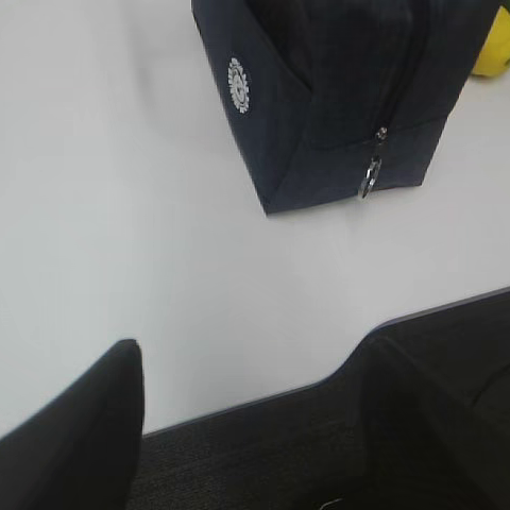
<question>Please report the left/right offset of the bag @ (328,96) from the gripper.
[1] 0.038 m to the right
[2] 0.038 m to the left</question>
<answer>1</answer>
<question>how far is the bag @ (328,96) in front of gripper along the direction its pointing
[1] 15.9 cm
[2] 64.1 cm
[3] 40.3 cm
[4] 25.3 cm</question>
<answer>1</answer>
